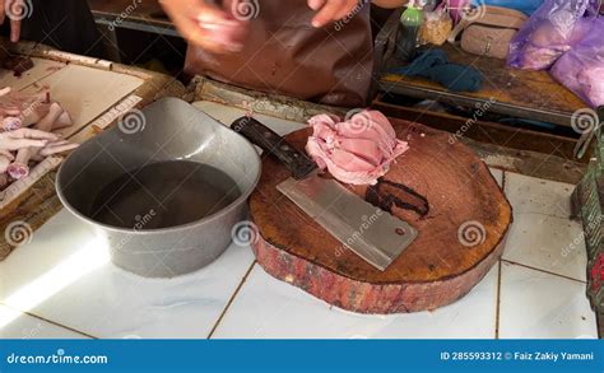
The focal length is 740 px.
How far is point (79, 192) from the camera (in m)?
1.05
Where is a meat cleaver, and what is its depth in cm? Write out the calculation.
Pixel: (333, 201)
Opposite edges: (235, 121), (398, 256)
Apparent size = sqrt((398 - 235)^2 + (256 - 121)^2) = 212 px
Physical size: about 29.8 cm
Distance from the camera = focal length * physical size / apparent size = 740 * 29.8 / 212 = 104.0 cm
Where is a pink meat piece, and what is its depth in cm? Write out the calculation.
Pixel: (354, 147)
Opposite edges: (309, 141), (405, 150)
Apparent size = sqrt((405 - 309)^2 + (150 - 141)^2) = 96 px
Physical size: about 14.6 cm
Distance from the camera = focal length * physical size / apparent size = 740 * 14.6 / 96 = 112.5 cm
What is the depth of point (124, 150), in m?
1.11
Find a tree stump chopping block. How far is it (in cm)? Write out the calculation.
Pixel: (410, 196)
Opposite edges: (255, 252), (510, 209)
Apparent size = sqrt((510 - 255)^2 + (252 - 209)^2) = 259 px
Physical size: about 35.6 cm
Distance from the camera = focal length * physical size / apparent size = 740 * 35.6 / 259 = 101.7 cm
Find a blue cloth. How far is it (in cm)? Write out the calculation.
Pixel: (444, 71)
Opposite edges: (393, 70), (482, 82)
Apparent size = sqrt((482 - 393)^2 + (82 - 70)^2) = 90 px
Physical size: about 20.2 cm
Distance from the camera = focal length * physical size / apparent size = 740 * 20.2 / 90 = 166.1 cm
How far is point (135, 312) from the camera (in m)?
1.00
